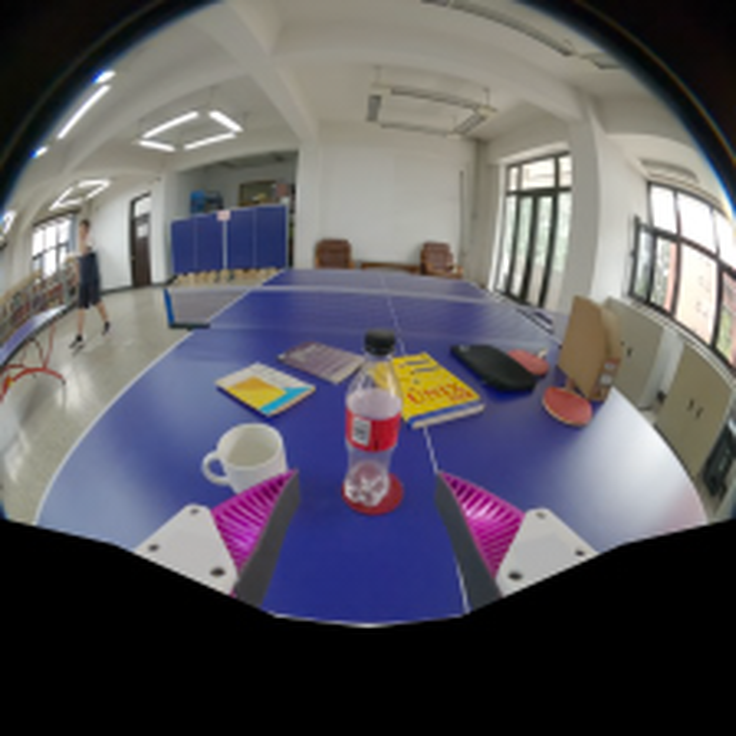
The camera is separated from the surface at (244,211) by 5021 mm.
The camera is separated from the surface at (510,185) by 4355 mm.
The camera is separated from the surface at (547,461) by 448 mm.
